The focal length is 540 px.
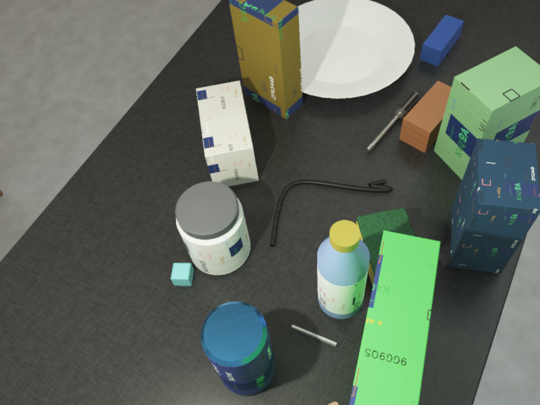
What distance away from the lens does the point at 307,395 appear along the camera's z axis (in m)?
0.603

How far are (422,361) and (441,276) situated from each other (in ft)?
0.856

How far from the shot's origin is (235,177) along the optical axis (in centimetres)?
75.1

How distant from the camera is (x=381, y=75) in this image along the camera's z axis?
33.30 inches

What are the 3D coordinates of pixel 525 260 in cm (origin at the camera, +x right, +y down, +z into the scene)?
(76.3, 17.4, 160.8)

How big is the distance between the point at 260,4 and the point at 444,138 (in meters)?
0.304

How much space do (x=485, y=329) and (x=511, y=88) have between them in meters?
0.284

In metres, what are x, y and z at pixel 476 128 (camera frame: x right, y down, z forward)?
(0.253, -0.090, 0.657)

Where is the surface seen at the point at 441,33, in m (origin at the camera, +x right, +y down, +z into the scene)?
(0.273, -0.269, 0.856)

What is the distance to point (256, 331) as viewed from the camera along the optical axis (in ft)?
1.714

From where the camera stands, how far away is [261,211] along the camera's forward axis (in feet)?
2.428

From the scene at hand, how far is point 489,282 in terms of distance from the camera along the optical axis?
658mm

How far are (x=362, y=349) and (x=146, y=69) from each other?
1.964m

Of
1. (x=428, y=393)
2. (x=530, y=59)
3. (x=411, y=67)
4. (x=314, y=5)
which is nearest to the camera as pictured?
(x=428, y=393)

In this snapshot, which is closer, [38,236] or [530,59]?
[530,59]

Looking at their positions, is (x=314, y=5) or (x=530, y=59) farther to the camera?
(x=314, y=5)

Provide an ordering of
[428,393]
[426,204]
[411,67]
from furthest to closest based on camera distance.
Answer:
1. [411,67]
2. [426,204]
3. [428,393]

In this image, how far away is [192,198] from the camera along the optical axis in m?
0.631

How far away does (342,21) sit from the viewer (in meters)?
0.928

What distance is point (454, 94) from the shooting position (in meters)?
0.666

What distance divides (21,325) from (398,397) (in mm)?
489

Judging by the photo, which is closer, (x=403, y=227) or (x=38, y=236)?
(x=403, y=227)

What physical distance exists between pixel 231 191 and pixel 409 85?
0.378 metres
